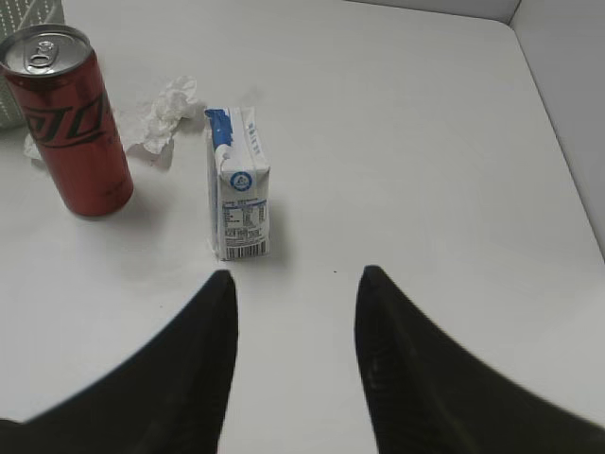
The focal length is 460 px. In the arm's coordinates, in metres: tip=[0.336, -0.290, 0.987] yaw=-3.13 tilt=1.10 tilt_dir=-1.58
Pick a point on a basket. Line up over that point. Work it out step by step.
Basket: at (20, 14)
Where the gripper would land: below the image
Offset right in the image ≈ -0.246 m
Offset up in the image ≈ 0.355 m
Image right, in the arm's axes = (cos(yaw), sin(yaw)) = (cos(-3.13), sin(-3.13)) = (-1.000, -0.012)
Image up, in the arm's axes = (-sin(yaw), cos(yaw)) = (0.012, -1.000)
Move = offset right × image right + offset up × image up = -0.246 × (-1.000, -0.012) + 0.355 × (0.012, -1.000) = (0.250, -0.352) m
New position = tip + move = (0.336, -0.290) + (0.250, -0.352) = (0.586, -0.642) m
Distance to move = √(0.250² + (-0.352)²) = 0.432 m
Lined up before moving (within 0.02 m)? 0.432 ≥ 0.02, so no
